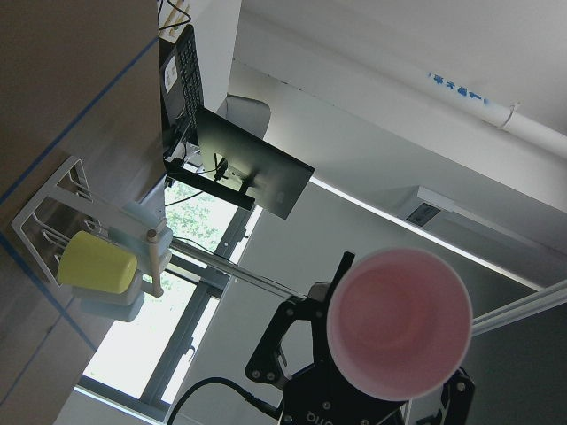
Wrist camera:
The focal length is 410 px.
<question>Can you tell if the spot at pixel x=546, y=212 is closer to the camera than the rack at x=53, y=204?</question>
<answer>No</answer>
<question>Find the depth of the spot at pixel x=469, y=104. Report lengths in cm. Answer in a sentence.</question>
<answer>From the lens, the spot at pixel x=469, y=104 is about 235 cm away.</answer>
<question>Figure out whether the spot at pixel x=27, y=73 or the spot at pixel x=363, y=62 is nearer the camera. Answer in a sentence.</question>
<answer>Of the spot at pixel x=363, y=62 and the spot at pixel x=27, y=73, the lower depth value goes to the spot at pixel x=27, y=73.</answer>
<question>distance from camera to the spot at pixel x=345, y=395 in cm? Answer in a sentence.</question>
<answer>The spot at pixel x=345, y=395 sits 28 cm from the camera.</answer>
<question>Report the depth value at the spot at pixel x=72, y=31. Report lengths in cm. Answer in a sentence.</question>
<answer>Measured from the camera, the spot at pixel x=72, y=31 is 49 cm away.</answer>
